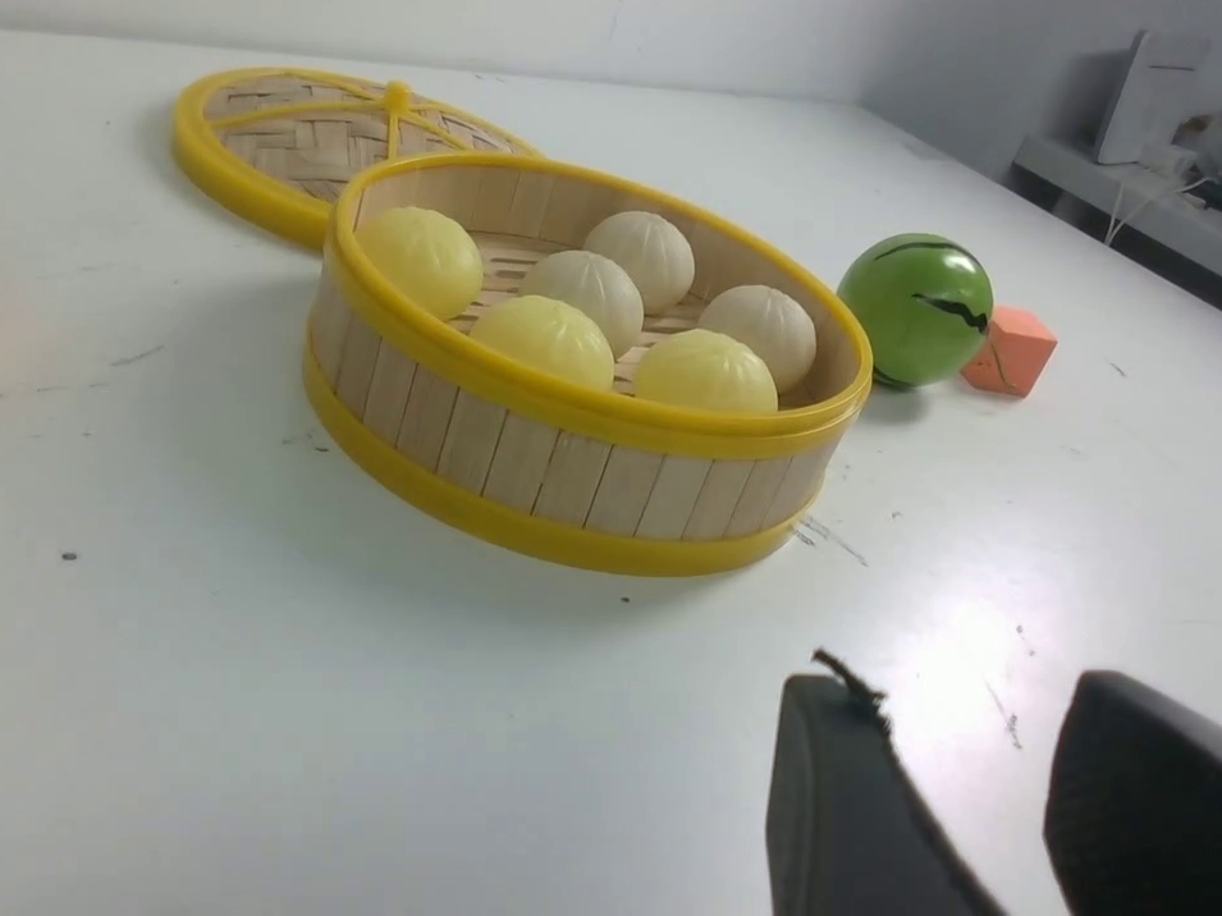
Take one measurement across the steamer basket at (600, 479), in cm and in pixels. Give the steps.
True size ≈ 19.8 cm
Edges: (320, 279), (830, 455)
Size in the image = √((830 − 320)² + (455 − 279)²) = 540 px
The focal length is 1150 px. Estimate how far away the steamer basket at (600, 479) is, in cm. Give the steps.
Distance = focal length × true size ÷ size in the image = 1150 × 19.8 ÷ 540 = 42.2 cm
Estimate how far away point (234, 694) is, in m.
0.315
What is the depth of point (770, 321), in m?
0.471
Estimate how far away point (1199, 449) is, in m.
0.642
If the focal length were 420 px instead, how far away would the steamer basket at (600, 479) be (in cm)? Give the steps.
Distance = focal length × true size ÷ size in the image = 420 × 19.8 ÷ 540 = 15.4 cm
